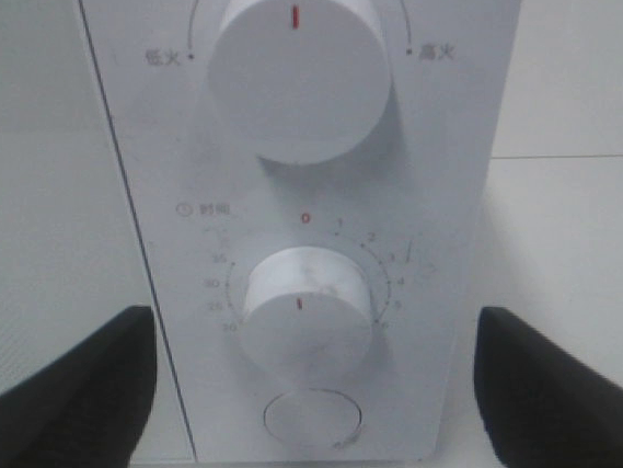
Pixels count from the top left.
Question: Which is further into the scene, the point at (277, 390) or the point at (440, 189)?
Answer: point at (277, 390)

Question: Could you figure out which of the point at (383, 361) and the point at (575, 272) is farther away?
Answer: point at (575, 272)

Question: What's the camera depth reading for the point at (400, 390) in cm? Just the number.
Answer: 20.0

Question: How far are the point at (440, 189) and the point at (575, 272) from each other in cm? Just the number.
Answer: 22.1

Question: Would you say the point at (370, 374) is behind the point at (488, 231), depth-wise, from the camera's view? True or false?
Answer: False

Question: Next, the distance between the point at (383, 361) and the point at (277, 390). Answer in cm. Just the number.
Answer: 4.0

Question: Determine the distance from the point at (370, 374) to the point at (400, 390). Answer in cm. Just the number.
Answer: 1.5

